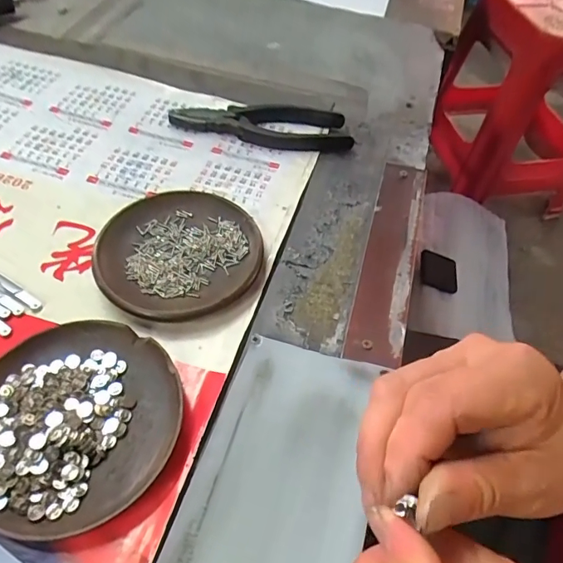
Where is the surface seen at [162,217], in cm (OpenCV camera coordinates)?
(-9.1, -4.9, 35.8)

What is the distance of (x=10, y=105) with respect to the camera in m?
0.445

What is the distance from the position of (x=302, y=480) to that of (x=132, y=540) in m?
0.090

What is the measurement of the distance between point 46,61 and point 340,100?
1.018ft

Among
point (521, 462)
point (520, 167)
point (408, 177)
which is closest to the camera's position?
point (521, 462)

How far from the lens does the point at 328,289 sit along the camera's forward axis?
337mm

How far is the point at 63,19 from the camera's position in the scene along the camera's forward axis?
55.4 centimetres

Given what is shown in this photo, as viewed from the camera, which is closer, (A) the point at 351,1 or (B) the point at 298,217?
(B) the point at 298,217

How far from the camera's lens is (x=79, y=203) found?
1.228ft

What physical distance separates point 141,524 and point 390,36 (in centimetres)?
61.2

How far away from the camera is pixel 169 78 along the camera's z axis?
492mm

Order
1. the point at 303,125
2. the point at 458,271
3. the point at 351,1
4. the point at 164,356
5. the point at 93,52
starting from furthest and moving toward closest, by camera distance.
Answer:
the point at 458,271 → the point at 351,1 → the point at 93,52 → the point at 303,125 → the point at 164,356

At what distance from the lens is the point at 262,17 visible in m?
0.555

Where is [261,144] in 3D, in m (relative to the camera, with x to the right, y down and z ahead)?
(-0.018, -0.125, 0.430)

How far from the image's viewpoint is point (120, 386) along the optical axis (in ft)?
0.897

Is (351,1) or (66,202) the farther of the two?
(351,1)

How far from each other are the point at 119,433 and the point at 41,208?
0.204 metres

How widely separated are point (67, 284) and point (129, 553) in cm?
17.8

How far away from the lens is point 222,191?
38.9 centimetres

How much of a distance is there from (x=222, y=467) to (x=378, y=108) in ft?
1.254

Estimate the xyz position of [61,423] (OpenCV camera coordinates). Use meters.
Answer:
(-0.117, 0.076, 0.250)

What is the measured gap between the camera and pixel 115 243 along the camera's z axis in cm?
33.5

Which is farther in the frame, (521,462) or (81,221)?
(81,221)
